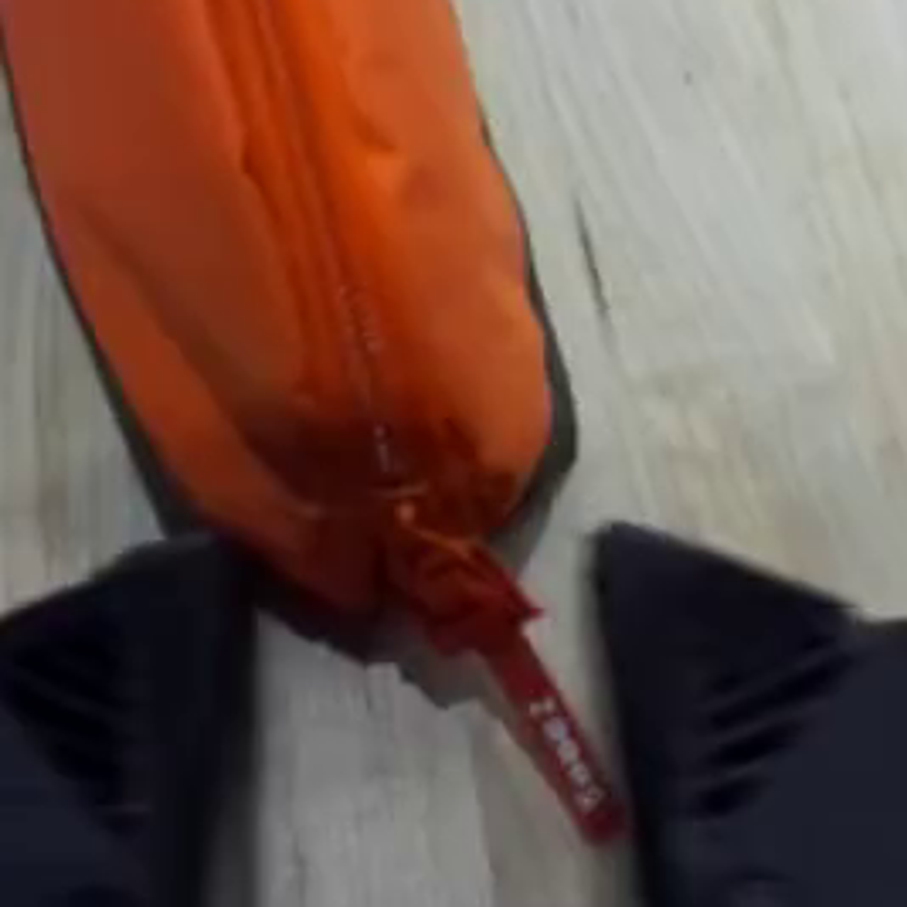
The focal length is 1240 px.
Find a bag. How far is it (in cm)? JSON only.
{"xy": [283, 225], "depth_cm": 16.3}
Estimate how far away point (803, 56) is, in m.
0.289
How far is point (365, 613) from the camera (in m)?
0.205
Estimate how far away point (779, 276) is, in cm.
26.1
